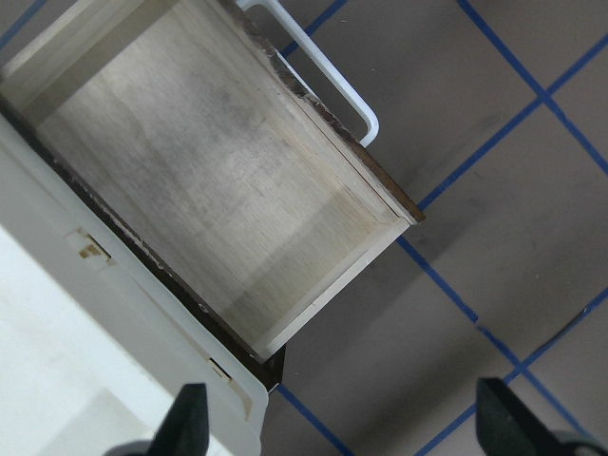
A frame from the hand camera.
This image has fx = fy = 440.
Prompt: Which side would I find the drawer located at (219, 190) on relative to my fingers, left or right? Tell me briefly.
Response: Left for the drawer located at (219, 190).

Prompt: What vertical offset, in the gripper frame, lies between the drawer located at (219, 190) and the gripper's approach axis? Tell me briefly.
Response: Move 7.0 cm up.

Prompt: How far ahead of the fingertips is the drawer located at (219, 190), measured along the gripper's pointing direction? Tell me briefly.
Response: Roughly 26.4 cm ahead of the tips.

